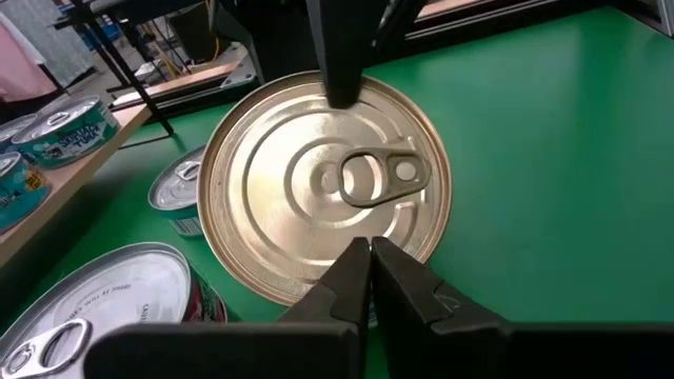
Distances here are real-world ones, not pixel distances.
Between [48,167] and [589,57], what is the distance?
49.5 cm

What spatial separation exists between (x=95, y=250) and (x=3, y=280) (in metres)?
0.087

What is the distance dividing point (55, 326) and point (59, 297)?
0.016m

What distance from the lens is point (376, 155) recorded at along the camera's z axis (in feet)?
0.420

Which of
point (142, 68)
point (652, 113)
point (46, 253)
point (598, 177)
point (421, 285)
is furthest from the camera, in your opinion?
point (142, 68)

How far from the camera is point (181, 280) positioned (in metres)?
0.138

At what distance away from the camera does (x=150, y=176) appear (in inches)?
14.12

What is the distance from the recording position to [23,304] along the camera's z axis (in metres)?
0.260

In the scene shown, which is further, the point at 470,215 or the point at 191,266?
the point at 470,215

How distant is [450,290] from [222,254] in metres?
0.085

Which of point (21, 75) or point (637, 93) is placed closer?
point (637, 93)

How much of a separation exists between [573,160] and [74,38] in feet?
21.001

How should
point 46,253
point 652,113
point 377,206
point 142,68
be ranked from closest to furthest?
point 377,206
point 652,113
point 46,253
point 142,68

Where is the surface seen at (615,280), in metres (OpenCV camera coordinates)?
(0.119, 0.038, 0.146)

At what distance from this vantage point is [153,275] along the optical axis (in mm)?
146

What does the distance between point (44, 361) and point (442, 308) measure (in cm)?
15.2

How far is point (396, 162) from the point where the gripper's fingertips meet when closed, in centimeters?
3.9

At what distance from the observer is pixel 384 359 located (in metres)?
0.152

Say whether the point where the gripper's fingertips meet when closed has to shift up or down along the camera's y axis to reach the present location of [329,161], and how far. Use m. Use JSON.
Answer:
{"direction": "up", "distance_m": 0.031}

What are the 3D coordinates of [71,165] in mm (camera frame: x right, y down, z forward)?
(-258, -26, 323)

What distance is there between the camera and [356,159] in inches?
5.28

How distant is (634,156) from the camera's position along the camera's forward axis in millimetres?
191

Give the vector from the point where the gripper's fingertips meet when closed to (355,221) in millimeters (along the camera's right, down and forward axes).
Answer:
(-4, -8, 18)

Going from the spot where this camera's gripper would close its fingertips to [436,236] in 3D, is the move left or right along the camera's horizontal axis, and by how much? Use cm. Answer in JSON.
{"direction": "right", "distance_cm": 2.4}

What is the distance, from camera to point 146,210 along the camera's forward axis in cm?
30.9

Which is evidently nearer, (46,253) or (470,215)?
(470,215)

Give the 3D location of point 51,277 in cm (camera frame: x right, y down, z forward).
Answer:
(-23.6, 6.9, 27.6)
